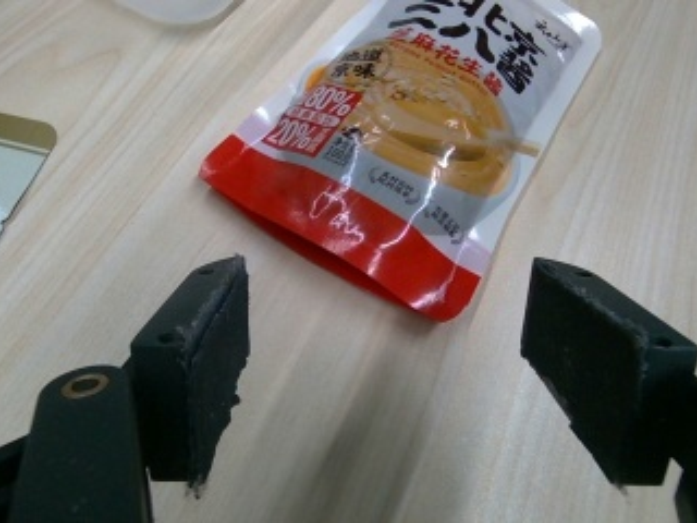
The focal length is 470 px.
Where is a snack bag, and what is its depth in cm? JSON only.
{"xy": [375, 166], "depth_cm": 14.4}
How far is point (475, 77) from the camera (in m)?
0.16
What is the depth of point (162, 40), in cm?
18.3
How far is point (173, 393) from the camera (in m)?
0.07
